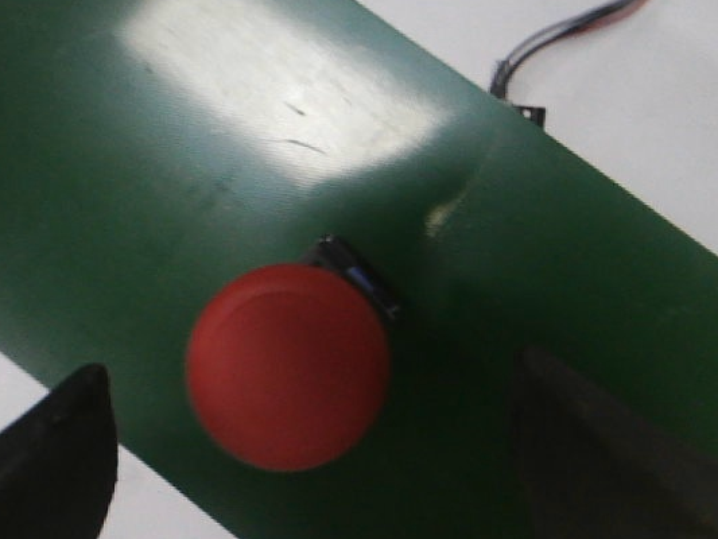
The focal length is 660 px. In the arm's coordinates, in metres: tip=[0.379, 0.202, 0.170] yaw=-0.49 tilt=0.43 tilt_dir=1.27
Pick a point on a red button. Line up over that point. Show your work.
Red button: at (288, 352)
Going straight down, the gripper lands at: (317, 405)
Error right in the image ≈ -0.005 m
Error up in the image ≈ 0.010 m
Image right, in the arm's axes = (cos(yaw), sin(yaw)) = (cos(-0.49), sin(-0.49)) = (0.882, -0.471)
Image up, in the arm's axes = (-sin(yaw), cos(yaw)) = (0.471, 0.882)
Move = error right × image right + error up × image up = -0.005 × (0.882, -0.471) + 0.010 × (0.471, 0.882) = (0.000, 0.011) m
Target = tip + move = (0.379, 0.202) + (0.000, 0.011) = (0.379, 0.213) m
Distance to move = √(0.000² + 0.011²) = 0.011 m
Lined up already (within 0.02 m)? 0.011 < 0.02, so yes
